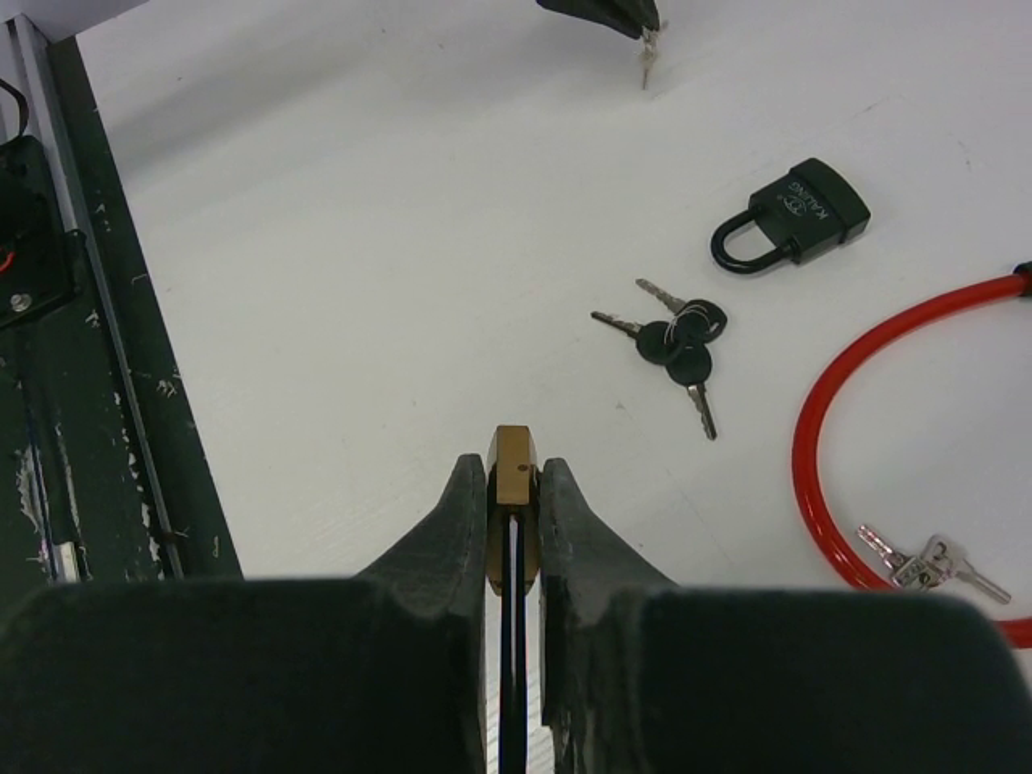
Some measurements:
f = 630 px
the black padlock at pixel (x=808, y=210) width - 5.3 centimeters
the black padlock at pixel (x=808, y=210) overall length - 8.8 centimeters
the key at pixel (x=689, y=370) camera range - 36.6 centimeters
